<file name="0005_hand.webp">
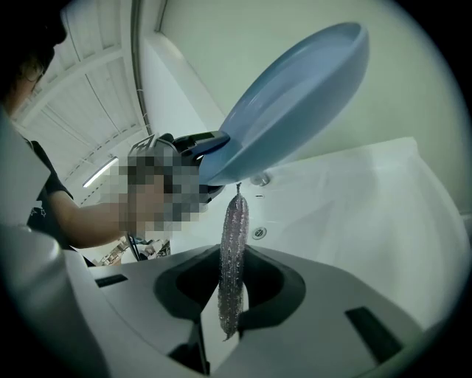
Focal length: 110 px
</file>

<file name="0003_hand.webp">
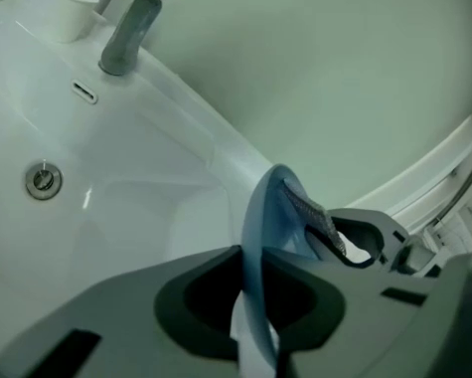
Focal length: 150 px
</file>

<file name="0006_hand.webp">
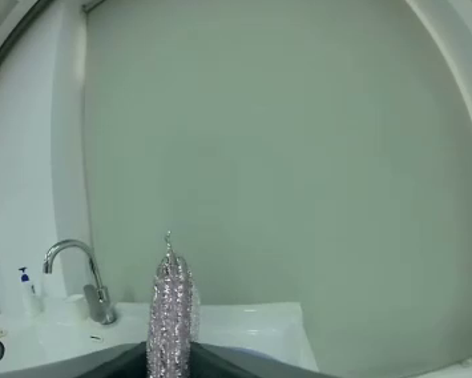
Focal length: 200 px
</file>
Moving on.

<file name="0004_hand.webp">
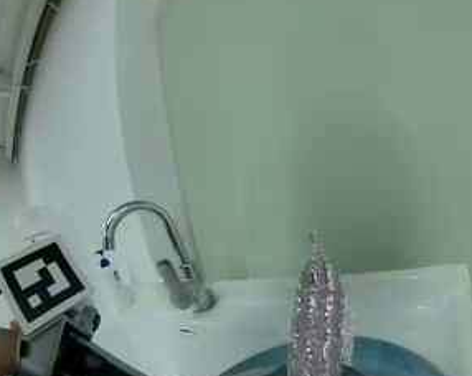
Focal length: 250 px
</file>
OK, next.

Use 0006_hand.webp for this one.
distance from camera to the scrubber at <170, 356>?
0.068m

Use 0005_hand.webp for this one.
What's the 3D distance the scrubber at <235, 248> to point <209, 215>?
0.526m

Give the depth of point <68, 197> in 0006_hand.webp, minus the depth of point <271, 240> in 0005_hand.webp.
0.238m

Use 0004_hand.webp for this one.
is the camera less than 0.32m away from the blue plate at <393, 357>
Yes

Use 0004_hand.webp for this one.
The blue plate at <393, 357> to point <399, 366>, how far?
0.018m

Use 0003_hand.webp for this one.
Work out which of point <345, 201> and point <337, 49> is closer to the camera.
Point <337, 49>

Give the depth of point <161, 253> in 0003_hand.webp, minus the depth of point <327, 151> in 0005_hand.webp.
-0.106m

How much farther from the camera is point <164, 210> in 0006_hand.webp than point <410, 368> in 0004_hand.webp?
0.491m

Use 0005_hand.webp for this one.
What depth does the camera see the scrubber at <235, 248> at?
0.093m

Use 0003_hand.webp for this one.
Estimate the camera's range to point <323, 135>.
0.497m

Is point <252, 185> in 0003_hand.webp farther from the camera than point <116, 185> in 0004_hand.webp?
No

